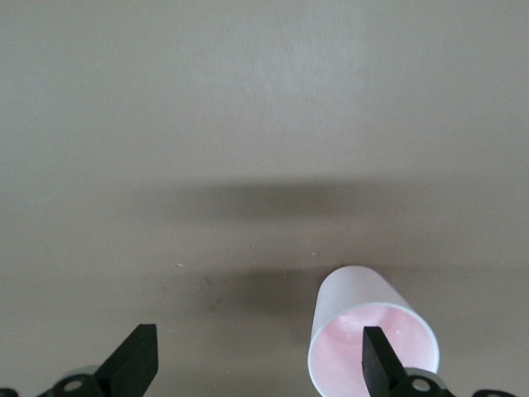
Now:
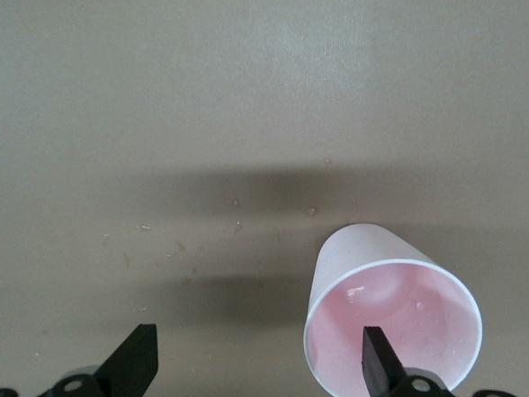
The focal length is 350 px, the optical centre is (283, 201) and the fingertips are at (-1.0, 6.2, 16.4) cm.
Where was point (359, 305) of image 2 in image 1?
[353, 334]
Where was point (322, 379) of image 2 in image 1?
[322, 390]
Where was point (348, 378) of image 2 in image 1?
[343, 390]
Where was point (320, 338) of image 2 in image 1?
[321, 359]
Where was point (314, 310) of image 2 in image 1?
[317, 336]
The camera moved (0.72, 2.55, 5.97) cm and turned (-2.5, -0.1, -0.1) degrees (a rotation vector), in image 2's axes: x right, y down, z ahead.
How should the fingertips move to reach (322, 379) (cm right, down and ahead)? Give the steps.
Match in image 1: (322, 390)
Lens distortion: small
Without the rotation = (322, 390) rotated by (2.5, 0.1, 0.1) degrees = (321, 371)
Parallax in y = 371 - 379 = -8 px, too small to triangulate
Estimated depth: about 16.1 cm
Right of the camera = (x - centre x) * depth / focal length = (322 - 283) * 16.1 / 350 = 1.8 cm
Down from the camera = (y - centre y) * depth / focal length = (379 - 201) * 16.1 / 350 = 8.2 cm
Offset = (right, down, depth) - fingertips = (1.8, 8.2, 16.1) - (-1.0, 6.2, 16.4) = (2.8, 2.0, -0.3) cm
Between the fingers? no
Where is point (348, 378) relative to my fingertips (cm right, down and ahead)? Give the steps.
Match in image 1: (343, 390)
Lens distortion: small
Without the rotation = (343, 390) rotated by (2.5, 0.1, 0.1) degrees = (342, 371)
Parallax in y = 371 - 378 = -7 px, too small to triangulate
Estimated depth: about 17.7 cm
Right of the camera = (x - centre x) * depth / focal length = (348 - 283) * 17.7 / 350 = 3.3 cm
Down from the camera = (y - centre y) * depth / focal length = (378 - 201) * 17.7 / 350 = 9.0 cm
Offset = (right, down, depth) - fingertips = (3.3, 9.0, 17.7) - (-1.0, 6.2, 16.4) = (4.3, 2.8, 1.3) cm
Between the fingers? no
